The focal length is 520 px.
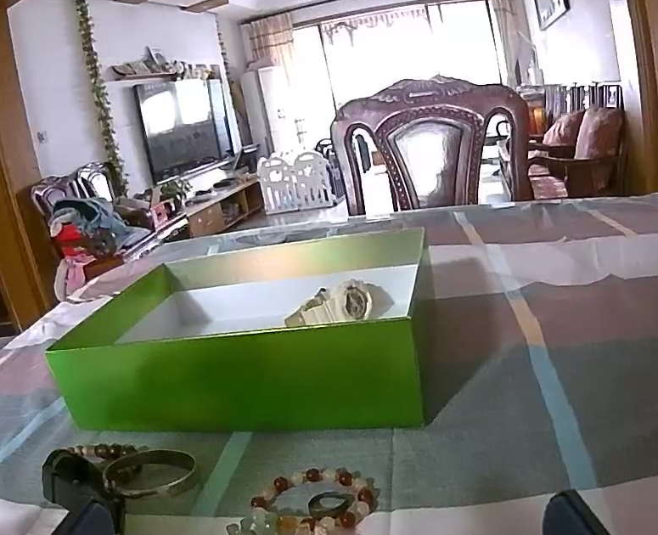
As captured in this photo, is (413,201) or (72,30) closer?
(413,201)

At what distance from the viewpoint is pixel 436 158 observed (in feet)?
3.715

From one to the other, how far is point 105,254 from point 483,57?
465.1 centimetres

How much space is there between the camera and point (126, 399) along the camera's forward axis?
1.133 feet

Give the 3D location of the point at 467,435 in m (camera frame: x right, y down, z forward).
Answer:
(0.082, 0.097, 0.288)

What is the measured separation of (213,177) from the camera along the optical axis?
5.063 metres

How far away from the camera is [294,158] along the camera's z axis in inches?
200.63

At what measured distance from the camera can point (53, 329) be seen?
25.47 inches

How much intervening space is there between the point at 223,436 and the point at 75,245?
308.1cm

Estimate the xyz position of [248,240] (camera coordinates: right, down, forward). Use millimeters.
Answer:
(-134, -46, 866)

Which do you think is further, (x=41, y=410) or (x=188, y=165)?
(x=188, y=165)

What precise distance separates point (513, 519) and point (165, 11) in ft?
18.077

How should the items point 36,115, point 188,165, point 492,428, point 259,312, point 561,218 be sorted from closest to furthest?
1. point 492,428
2. point 259,312
3. point 561,218
4. point 36,115
5. point 188,165

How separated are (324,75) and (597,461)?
6.229 meters

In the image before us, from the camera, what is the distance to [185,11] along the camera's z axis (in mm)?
5030

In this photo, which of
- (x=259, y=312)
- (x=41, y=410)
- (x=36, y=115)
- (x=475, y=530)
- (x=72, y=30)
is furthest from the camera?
(x=72, y=30)

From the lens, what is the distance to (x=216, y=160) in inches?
214.27

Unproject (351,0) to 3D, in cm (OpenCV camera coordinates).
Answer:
(25.3, -321.3, 567.3)

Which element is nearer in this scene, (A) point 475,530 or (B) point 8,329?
(A) point 475,530

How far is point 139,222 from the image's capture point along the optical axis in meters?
3.548

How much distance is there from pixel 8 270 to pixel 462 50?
5.103 metres

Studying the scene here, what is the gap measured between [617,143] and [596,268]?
231.6cm

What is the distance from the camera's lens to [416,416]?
0.302 meters
